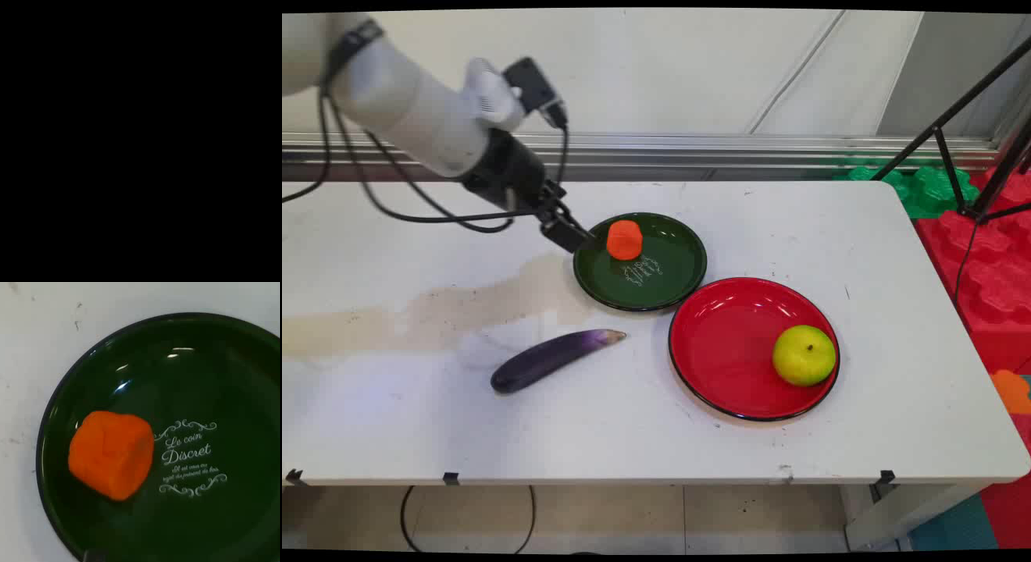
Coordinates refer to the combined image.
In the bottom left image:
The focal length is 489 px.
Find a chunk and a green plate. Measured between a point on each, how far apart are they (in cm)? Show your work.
Chunk: at (111, 454), depth ~ 34.3 cm
Green plate: at (243, 526), depth ~ 36.2 cm
Difference across the image ~ 11.0 cm
Depth difference = 36.2 - 34.3 = 1.9 cm
Distance = sqrt(difference across the image**2 + depth difference**2) = sqrt(11.0**2 + 1.9**2) = 11.2 cm
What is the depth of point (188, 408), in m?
0.40
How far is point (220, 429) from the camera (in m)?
0.39
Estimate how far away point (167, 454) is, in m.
0.39
